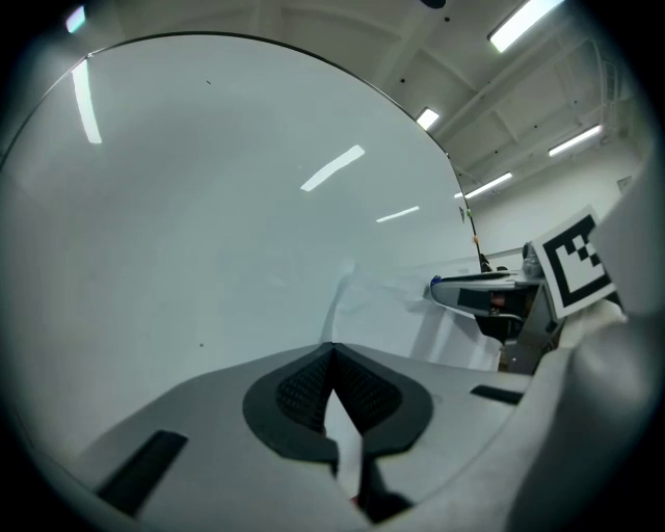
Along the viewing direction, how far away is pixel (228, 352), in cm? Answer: Roughly 7.9 centimeters.
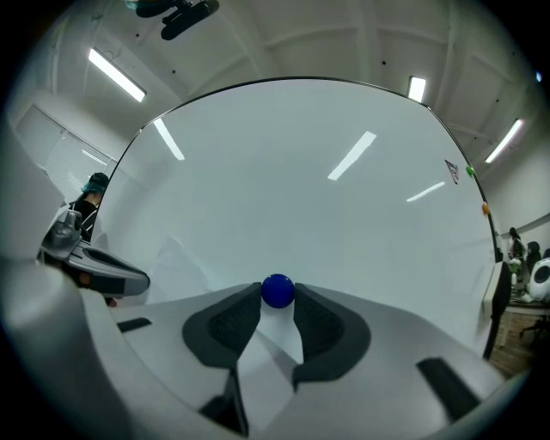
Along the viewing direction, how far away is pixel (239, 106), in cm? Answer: Roughly 24.4 centimeters.
